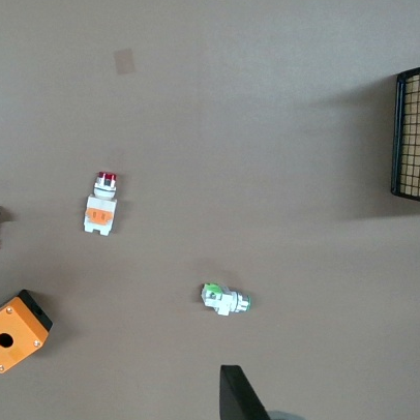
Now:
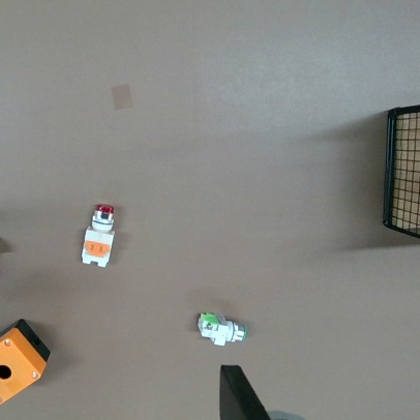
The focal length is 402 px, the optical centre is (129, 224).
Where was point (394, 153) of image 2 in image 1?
[403, 118]
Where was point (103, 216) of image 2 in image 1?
[106, 183]
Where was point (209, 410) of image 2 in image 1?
[213, 382]
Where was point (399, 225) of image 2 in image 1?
[408, 191]
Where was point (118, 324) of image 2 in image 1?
[121, 294]
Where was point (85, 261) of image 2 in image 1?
[87, 229]
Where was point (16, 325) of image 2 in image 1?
[17, 294]
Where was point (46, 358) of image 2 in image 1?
[48, 328]
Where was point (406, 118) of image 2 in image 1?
[415, 80]
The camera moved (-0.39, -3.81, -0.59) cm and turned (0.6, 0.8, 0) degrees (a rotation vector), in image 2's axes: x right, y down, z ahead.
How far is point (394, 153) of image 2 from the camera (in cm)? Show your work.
In image 1: (403, 118)
Lens distortion: small
Corrected for the turn = (403, 118) rotated by (-0.6, -0.8, 0) degrees = (394, 123)
Disparity in y = 123 − 153 = -30 px
Pixels from centre = 123 − 224 = -101 px
Depth = (focal length × move down − pixels from centre × move ahead) ÷ disparity = (402 × (-3.81) − (-101) × (-0.59)) ÷ (-30) = (-1531.62 − 59.59) ÷ (-30) = -1591.21 ÷ (-30) = 53.0 cm
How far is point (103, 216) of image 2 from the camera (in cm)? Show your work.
In image 1: (106, 183)
Lens distortion: small
Corrected for the turn = (106, 183) rotated by (-0.6, -0.8, 0) degrees = (100, 187)
Disparity in y = 187 − 216 = -29 px
Pixels from centre = 187 − 224 = -37 px
Depth = (focal length × move down − pixels from centre × move ahead) ÷ disparity = (402 × (-3.81) − (-37) × (-0.59)) ÷ (-29) = (-1531.62 − 21.83) ÷ (-29) = -1553.45 ÷ (-29) = 53.6 cm
